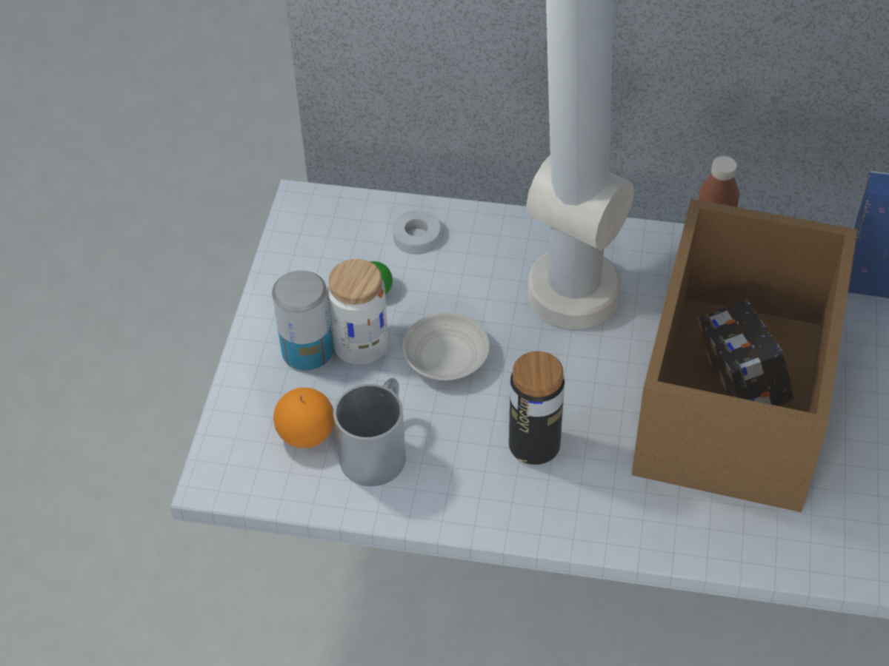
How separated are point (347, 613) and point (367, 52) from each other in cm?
88.7

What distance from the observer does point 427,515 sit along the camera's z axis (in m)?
1.77

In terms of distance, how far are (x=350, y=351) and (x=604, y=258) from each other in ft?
1.17

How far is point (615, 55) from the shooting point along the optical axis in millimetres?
2046

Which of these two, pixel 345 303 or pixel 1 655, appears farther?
pixel 1 655

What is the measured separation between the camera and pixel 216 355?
9.018 ft

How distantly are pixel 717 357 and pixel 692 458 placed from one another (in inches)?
5.73

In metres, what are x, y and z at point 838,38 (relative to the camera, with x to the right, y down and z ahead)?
(0.508, -0.381, 1.963)

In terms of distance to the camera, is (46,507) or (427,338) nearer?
(427,338)

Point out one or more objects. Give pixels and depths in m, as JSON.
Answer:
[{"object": "bowl", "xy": [445, 346], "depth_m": 1.922}, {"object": "can", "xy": [303, 320], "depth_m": 1.826}]

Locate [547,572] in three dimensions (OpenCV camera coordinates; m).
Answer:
(0.165, 0.386, 2.450)

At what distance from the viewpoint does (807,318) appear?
6.341 feet

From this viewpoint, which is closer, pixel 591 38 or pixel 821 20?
pixel 591 38

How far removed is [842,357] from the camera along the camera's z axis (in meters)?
1.90

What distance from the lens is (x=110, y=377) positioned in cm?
272.1

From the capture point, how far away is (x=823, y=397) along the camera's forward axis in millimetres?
1653

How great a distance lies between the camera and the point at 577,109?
1.66 meters

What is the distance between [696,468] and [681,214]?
1.991 ft
